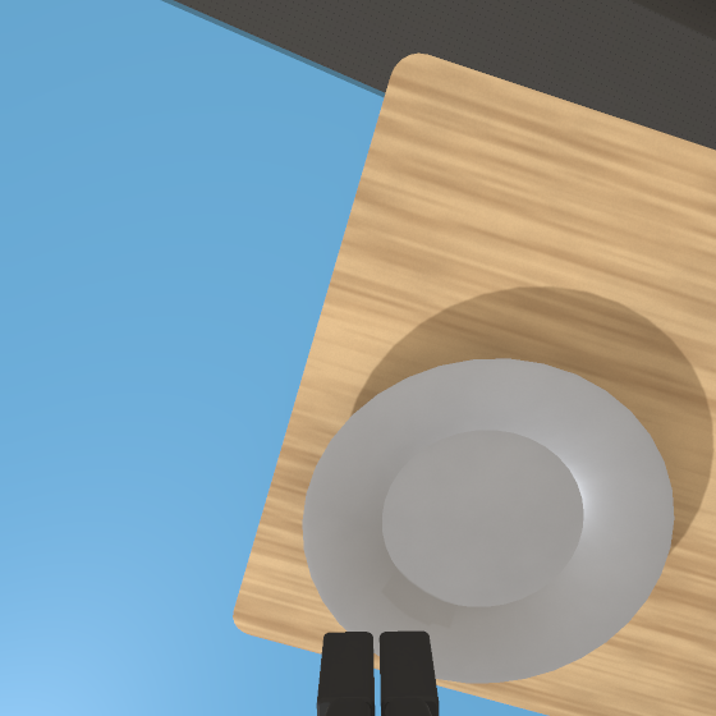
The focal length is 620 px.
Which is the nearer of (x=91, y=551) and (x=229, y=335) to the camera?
(x=229, y=335)

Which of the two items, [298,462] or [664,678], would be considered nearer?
[298,462]

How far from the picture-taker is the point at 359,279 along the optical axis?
0.259 metres

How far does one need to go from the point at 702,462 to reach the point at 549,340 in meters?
0.093

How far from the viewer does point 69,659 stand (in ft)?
1.049

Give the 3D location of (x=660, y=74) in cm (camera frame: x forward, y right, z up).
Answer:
(86.7, 42.6, 39.9)

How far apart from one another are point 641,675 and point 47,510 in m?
0.306

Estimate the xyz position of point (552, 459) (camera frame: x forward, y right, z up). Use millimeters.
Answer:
(276, 87, -45)

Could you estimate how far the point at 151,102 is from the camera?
0.793ft

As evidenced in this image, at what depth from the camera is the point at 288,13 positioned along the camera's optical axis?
0.858 metres

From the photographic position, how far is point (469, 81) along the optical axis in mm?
236

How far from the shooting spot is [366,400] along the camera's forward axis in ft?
0.900

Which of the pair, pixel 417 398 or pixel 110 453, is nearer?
pixel 417 398

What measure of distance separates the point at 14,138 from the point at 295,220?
0.117 m

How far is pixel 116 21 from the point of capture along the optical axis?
0.234m

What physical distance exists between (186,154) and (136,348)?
86mm

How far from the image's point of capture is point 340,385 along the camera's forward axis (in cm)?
27.3
